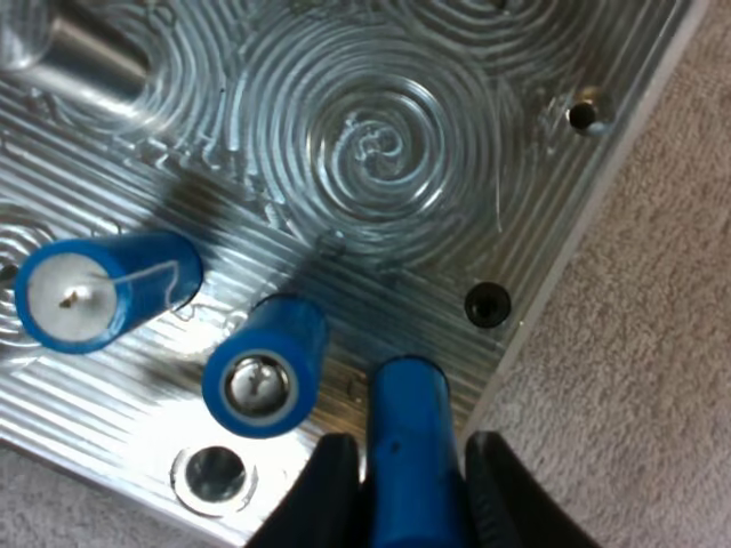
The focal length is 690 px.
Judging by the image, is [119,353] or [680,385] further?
[680,385]

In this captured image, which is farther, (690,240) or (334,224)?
(690,240)

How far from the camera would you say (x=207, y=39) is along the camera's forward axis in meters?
0.150

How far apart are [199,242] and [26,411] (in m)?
0.055

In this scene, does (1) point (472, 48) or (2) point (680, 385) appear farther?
(2) point (680, 385)

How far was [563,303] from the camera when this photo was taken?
0.710ft

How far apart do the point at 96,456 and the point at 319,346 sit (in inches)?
2.51

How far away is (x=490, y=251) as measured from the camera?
0.518 ft

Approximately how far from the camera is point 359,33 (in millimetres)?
151

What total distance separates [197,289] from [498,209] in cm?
7.0

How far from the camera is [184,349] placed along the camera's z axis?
0.521 ft

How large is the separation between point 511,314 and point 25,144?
115 millimetres

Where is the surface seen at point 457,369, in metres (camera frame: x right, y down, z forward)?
(0.019, 0.020, 0.160)

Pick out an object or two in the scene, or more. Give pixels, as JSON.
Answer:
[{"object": "held blue cylinder", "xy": [411, 445]}]

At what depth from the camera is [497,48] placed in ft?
0.500

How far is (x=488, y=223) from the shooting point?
15.7 centimetres

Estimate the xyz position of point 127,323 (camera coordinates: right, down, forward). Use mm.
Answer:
(-39, 6, 111)

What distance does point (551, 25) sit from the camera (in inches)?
5.99
